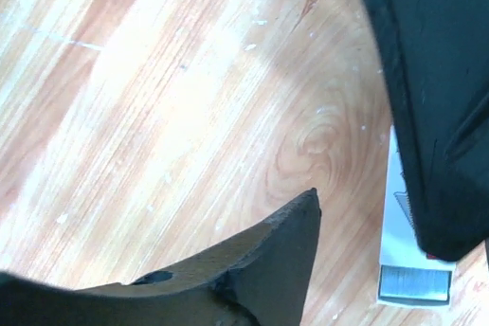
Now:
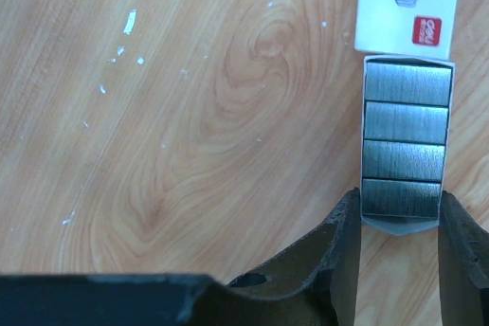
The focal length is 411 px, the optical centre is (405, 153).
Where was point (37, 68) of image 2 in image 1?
[113, 160]
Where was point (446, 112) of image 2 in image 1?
moved
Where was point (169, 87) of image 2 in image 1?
[226, 177]
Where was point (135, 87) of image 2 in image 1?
[196, 177]
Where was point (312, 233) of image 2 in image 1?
on the gripper
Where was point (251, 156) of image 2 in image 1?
hidden
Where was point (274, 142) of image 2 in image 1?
hidden
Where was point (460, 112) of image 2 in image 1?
hidden
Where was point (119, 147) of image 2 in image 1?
[178, 228]
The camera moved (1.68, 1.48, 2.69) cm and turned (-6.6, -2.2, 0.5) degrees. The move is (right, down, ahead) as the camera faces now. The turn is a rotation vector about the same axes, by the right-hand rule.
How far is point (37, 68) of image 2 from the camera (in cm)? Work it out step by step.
Match in image 1: (113, 160)
Lens distortion: too large to triangulate
Depth by eye ≈ 14.5 cm
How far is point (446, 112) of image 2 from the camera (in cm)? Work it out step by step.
Match in image 1: it moved, so can't triangulate
Depth by eye ≈ 13.2 cm
